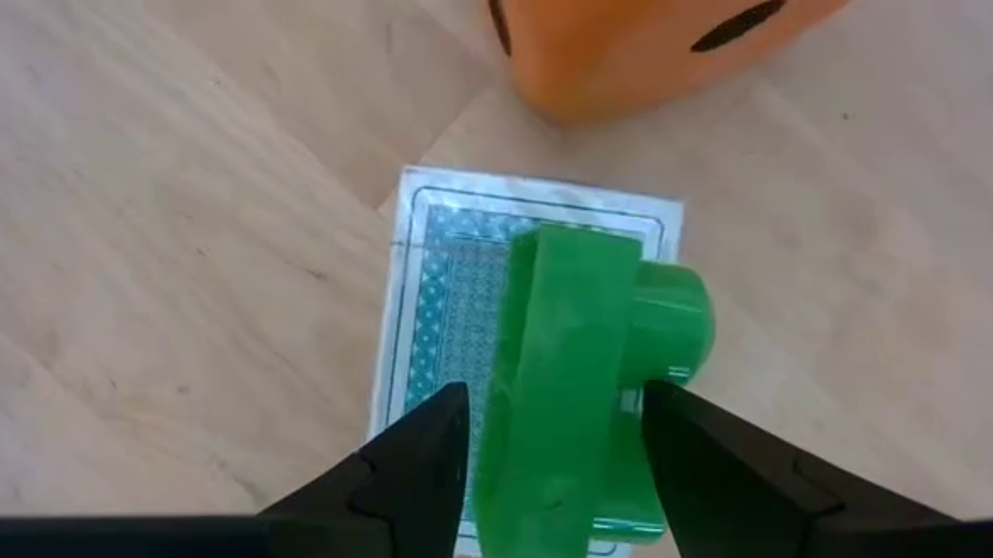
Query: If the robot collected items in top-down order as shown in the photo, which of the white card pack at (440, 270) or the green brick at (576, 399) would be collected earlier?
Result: The white card pack.
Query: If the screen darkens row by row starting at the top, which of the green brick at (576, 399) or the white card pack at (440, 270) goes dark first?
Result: The white card pack.
